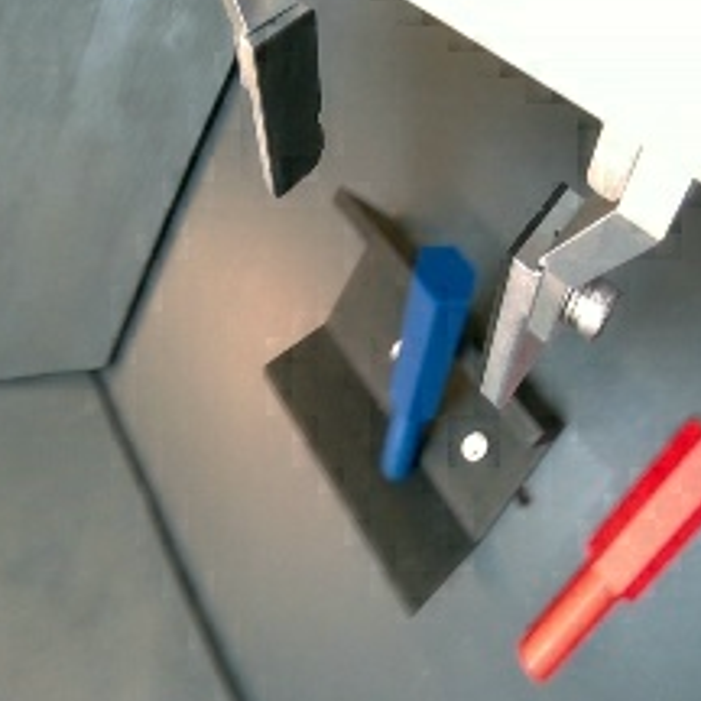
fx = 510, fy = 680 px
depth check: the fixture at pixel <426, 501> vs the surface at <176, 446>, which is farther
The surface at <176, 446>
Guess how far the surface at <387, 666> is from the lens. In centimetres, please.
Approximately 26.5 centimetres
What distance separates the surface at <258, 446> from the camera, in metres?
Approximately 0.321 metres
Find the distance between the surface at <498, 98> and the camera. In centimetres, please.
Approximately 24.3 centimetres
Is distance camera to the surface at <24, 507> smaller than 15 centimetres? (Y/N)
N
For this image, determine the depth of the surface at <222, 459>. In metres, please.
Approximately 0.338 metres
